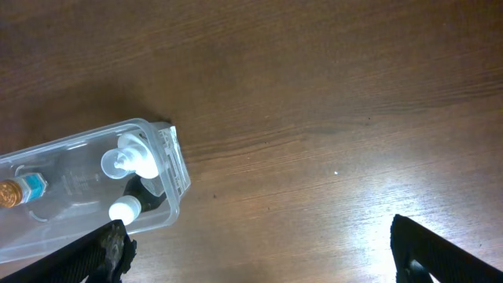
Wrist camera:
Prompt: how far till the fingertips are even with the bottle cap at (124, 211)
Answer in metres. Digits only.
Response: 0.156

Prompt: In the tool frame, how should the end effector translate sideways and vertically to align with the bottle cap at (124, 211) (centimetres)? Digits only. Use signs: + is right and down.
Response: -14.3, 12.2

